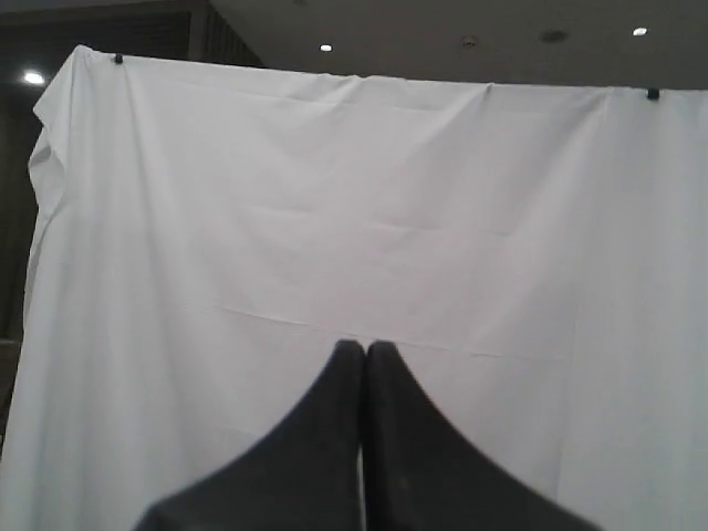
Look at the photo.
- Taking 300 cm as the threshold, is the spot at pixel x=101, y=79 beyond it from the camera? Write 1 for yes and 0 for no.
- 0
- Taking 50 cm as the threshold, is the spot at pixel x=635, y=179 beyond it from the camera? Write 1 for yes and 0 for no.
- 1
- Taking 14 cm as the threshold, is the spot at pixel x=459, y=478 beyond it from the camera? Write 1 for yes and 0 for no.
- 0
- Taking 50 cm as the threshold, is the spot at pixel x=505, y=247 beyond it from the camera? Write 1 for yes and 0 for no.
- 1
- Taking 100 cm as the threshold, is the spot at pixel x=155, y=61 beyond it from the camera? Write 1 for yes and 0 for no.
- 1
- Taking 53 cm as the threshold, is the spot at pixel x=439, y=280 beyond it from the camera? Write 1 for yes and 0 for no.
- 1
